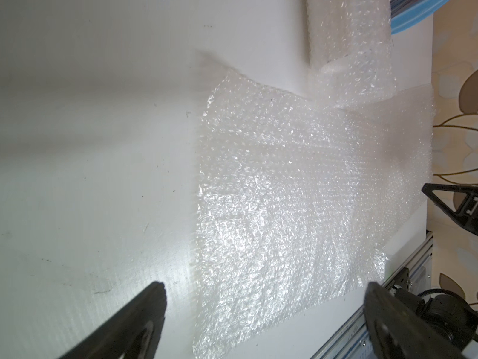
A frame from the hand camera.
Judging by the wrist camera, the tool tip reaches alignment with the bubble-wrap tube near (x=352, y=79) by moving up.
In this image, the bubble-wrap tube near (x=352, y=79) sits on the gripper's right.
